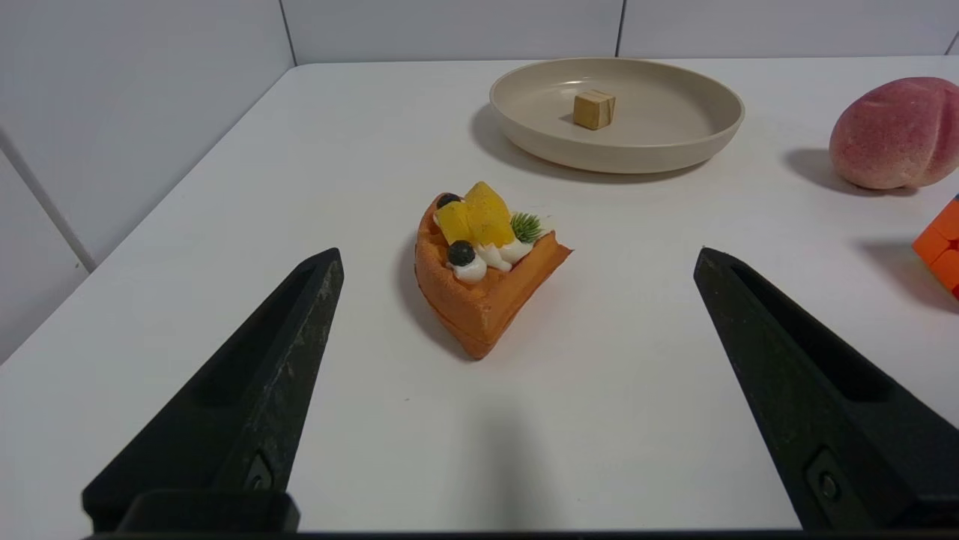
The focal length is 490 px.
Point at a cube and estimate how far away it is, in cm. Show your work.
Position in the image: (594, 109)
Edge pixels: (574, 107), (613, 113)
Size in the image = √((613 - 574)² + (113 - 107)²) = 39 px
Real size ≈ 3.5 cm
Depth = focal length · real size / size in the image = 490 · 3.5 / 39 = 44.0 cm
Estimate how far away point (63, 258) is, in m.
0.280
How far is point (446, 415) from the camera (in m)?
0.211
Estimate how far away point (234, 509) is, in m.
0.057
